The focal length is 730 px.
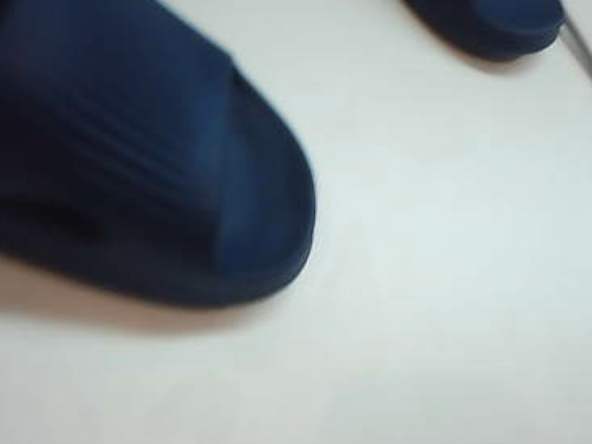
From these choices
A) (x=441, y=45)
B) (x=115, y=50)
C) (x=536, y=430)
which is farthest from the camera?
(x=441, y=45)

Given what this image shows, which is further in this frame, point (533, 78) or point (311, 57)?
point (533, 78)

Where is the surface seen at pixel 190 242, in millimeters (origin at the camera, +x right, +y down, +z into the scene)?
(-37, 7, 258)

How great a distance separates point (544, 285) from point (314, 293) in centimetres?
14.9

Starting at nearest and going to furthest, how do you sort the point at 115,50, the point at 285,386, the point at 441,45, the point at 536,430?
the point at 115,50 < the point at 285,386 < the point at 536,430 < the point at 441,45

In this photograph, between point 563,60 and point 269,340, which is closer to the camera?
point 269,340

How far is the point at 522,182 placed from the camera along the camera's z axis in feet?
1.377

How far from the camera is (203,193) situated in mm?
253

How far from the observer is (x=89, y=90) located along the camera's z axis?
228 mm

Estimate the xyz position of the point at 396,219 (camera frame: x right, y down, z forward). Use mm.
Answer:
(50, -1, 360)

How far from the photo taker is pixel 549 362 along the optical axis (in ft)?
1.218

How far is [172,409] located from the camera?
267 millimetres

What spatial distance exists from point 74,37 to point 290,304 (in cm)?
14.0

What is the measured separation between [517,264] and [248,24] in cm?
18.9

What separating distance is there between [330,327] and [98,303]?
9.9 centimetres

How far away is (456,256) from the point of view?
0.370 metres

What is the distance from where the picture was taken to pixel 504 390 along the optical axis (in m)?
0.349

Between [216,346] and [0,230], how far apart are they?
0.089 metres

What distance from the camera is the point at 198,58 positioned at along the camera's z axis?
26.6cm

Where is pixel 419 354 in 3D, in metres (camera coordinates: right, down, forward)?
(0.056, 0.061, 0.332)

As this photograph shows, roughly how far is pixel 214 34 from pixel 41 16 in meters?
0.139

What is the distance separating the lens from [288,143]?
31.3 centimetres

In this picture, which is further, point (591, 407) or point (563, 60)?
point (563, 60)
